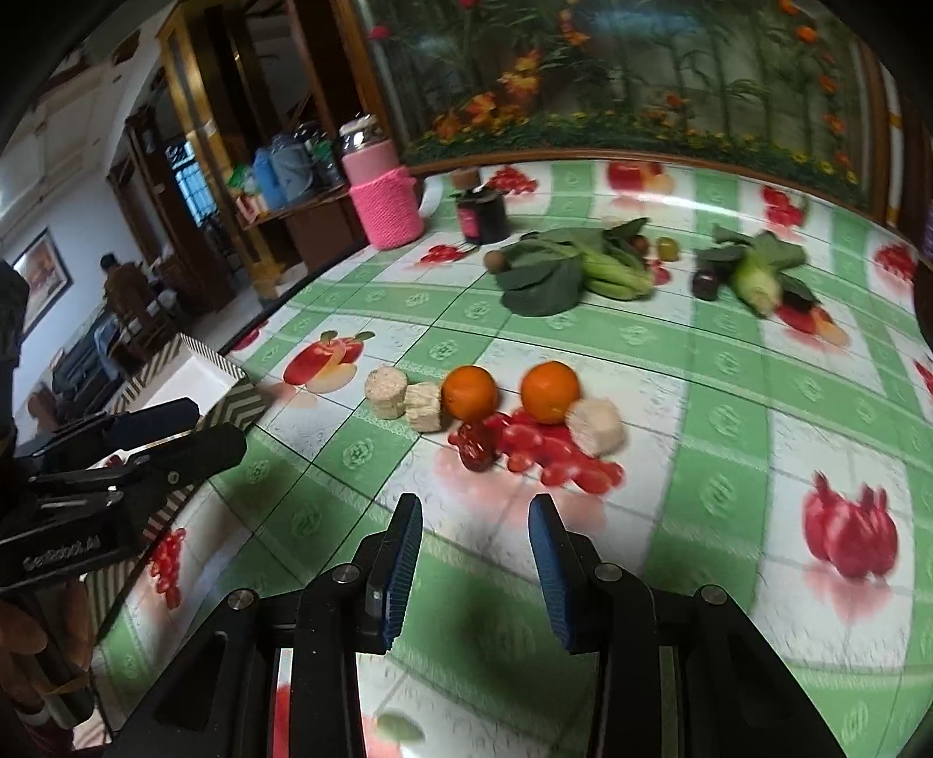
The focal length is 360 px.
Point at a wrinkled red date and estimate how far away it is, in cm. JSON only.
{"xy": [474, 438], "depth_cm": 17.8}
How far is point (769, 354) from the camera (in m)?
0.187
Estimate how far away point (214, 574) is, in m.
0.165
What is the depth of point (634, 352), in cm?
21.5
